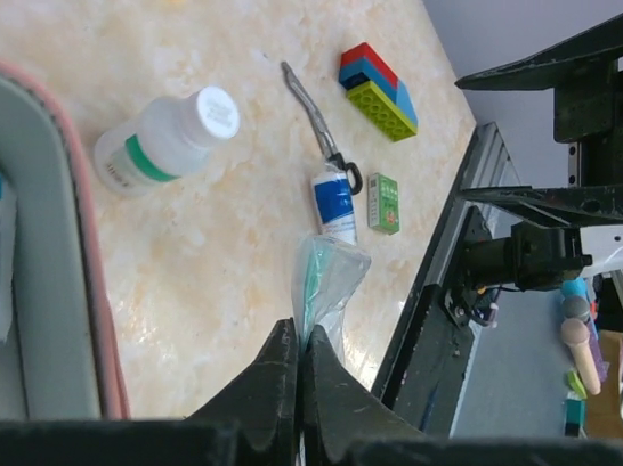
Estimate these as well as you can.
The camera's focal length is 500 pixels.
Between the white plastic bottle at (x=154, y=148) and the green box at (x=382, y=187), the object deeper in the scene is the green box.
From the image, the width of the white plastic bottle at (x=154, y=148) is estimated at 4.2 centimetres.
